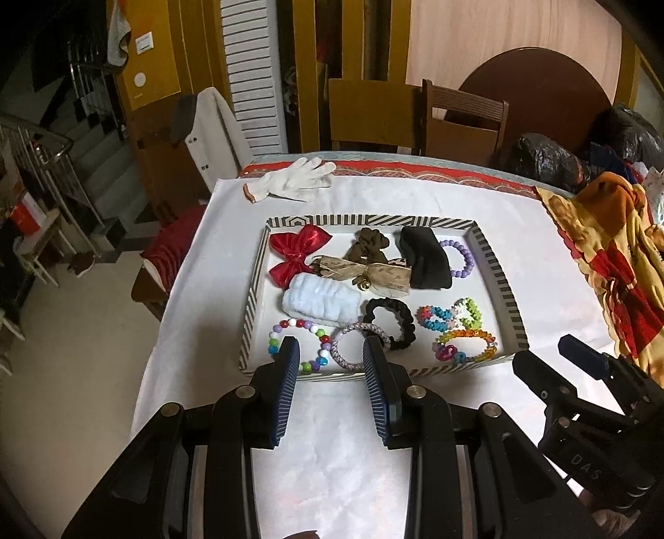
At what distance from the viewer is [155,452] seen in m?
0.047

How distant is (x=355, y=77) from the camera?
2.449ft

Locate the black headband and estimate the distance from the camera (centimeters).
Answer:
(428, 261), 32.1 centimeters

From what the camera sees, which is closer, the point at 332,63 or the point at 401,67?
the point at 401,67

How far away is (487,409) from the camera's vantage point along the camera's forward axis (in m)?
0.064

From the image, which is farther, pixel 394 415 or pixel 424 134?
pixel 424 134

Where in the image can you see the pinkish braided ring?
[353,331]

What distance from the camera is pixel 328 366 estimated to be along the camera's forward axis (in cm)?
26.6

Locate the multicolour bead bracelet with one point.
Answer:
[286,325]

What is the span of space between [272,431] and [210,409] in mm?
26

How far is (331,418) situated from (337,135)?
98.5cm

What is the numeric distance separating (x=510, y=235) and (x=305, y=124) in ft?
2.946

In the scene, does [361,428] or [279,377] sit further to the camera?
[361,428]

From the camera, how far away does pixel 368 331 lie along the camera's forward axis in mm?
282

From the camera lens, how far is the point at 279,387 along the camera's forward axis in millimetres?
84

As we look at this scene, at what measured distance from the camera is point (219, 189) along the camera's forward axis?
0.483m

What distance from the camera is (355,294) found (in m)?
0.289

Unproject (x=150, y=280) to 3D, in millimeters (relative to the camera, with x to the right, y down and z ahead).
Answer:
(-673, 8, 766)

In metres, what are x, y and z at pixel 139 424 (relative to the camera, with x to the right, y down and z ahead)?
(-0.241, 0.182, 0.209)

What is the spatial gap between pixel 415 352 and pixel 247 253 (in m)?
0.275
